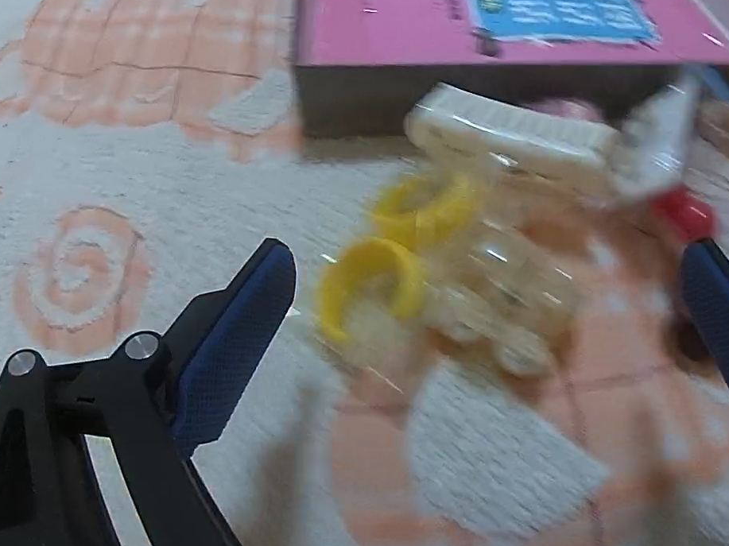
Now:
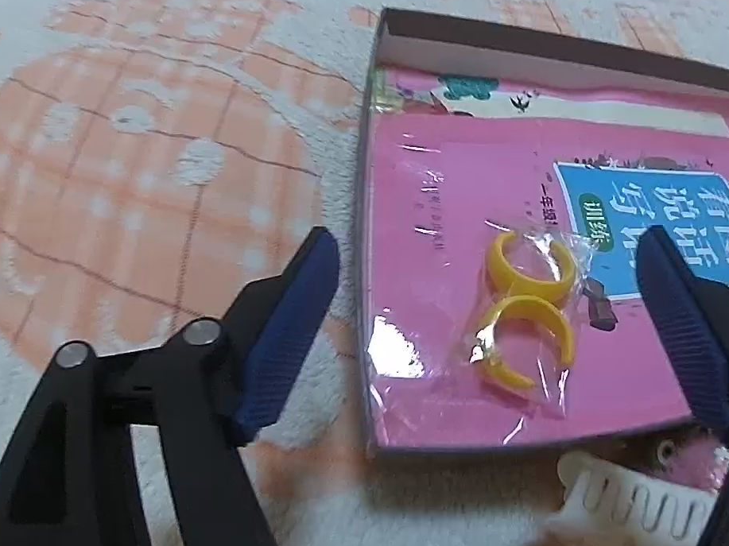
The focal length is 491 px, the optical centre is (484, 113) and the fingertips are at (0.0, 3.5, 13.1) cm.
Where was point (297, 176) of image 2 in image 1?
out of view
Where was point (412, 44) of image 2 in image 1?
out of view
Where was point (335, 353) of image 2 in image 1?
[288, 79]
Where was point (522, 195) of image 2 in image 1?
out of view
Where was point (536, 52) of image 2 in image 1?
out of view
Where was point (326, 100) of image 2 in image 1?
out of view
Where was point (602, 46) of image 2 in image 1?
out of view
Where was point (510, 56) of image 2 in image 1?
out of view
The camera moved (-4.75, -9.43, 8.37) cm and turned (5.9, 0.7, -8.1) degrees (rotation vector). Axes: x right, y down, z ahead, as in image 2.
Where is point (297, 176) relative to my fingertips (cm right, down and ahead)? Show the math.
In image 1: out of view, so can't triangulate
Depth by eye ≈ 20.9 cm
Right of the camera ≈ -8.4 cm
Down from the camera ≈ 2.8 cm
From the fingertips = (right, down, depth) − fingertips = (-8.4, 2.8, 20.9) − (0.0, 3.5, 13.1) = (-8.4, -0.7, 7.8) cm
Between the fingers? no
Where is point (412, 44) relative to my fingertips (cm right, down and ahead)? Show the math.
In image 1: out of view, so can't triangulate
Depth by eye ≈ 28.5 cm
Right of the camera ≈ -4.3 cm
Down from the camera ≈ -4.1 cm
From the fingertips = (right, down, depth) − fingertips = (-4.3, -4.1, 28.5) − (0.0, 3.5, 13.1) = (-4.3, -7.6, 15.4) cm
Between the fingers? no
